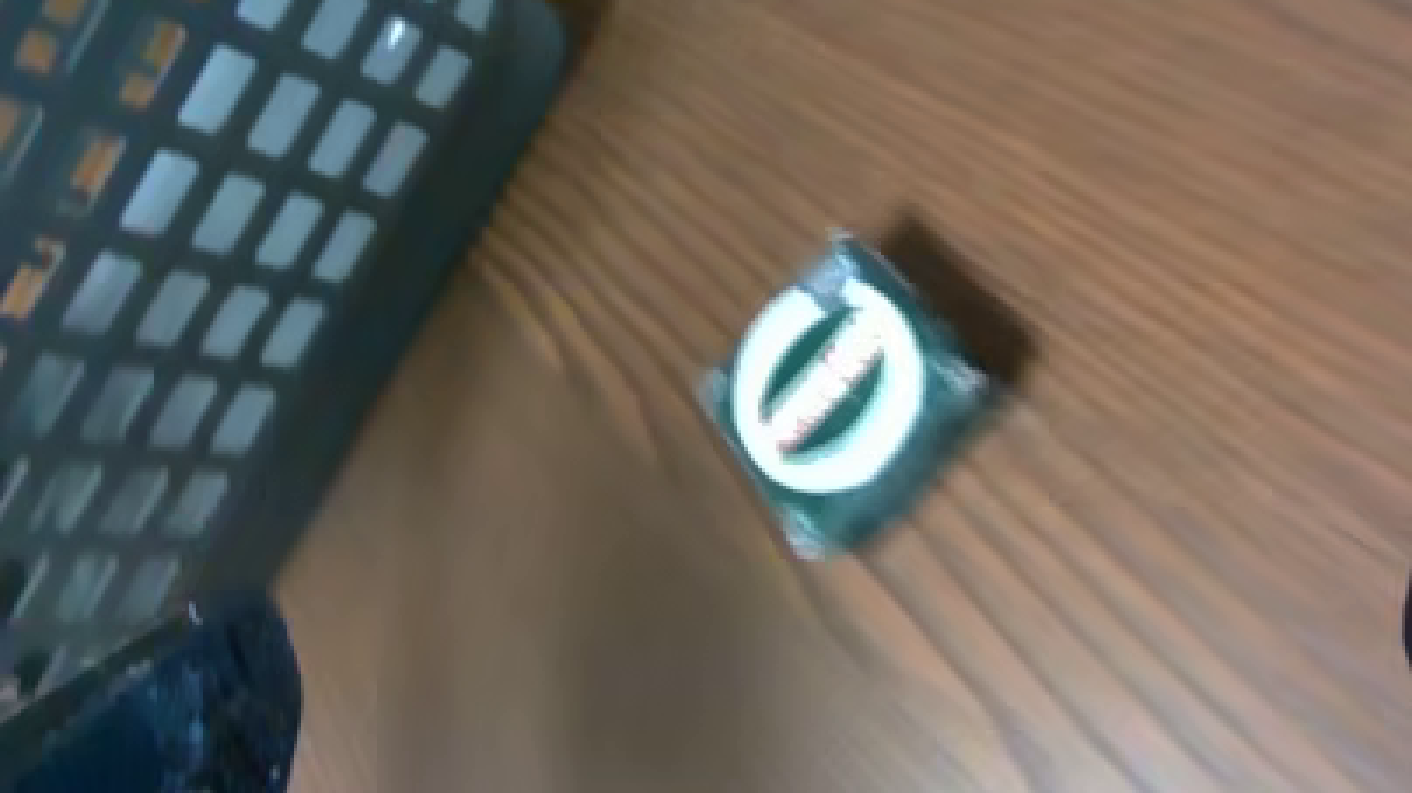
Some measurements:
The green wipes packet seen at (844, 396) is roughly six centimetres across.
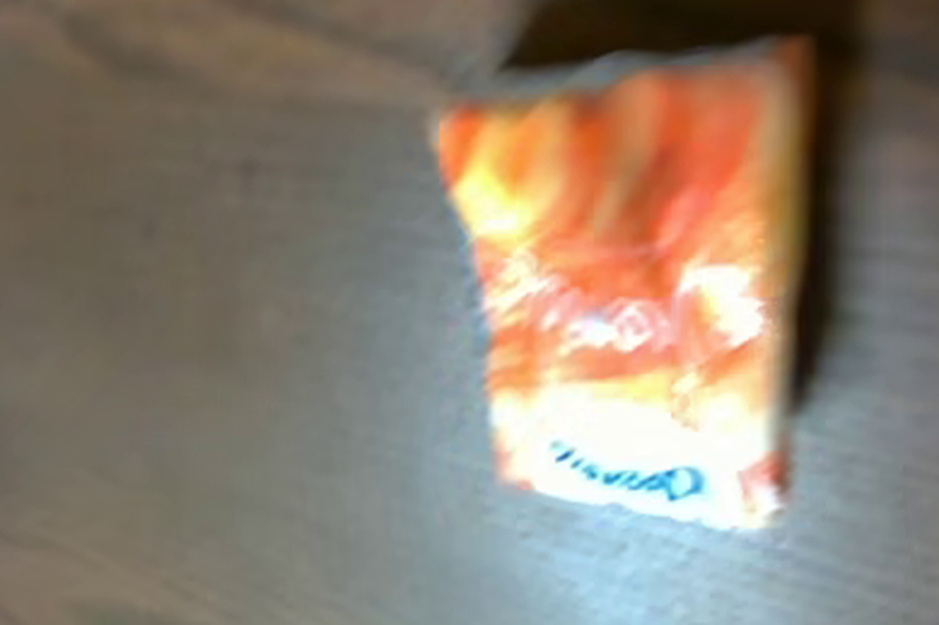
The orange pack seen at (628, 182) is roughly five centimetres across.
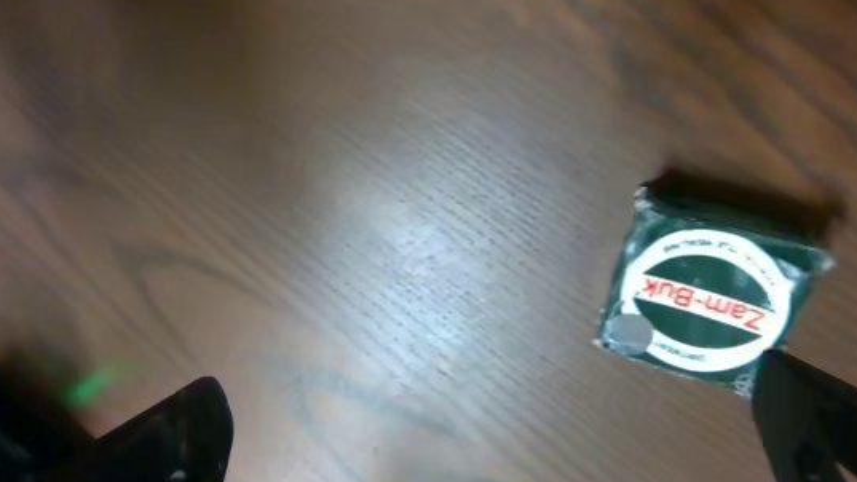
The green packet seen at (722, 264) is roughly six centimetres across.
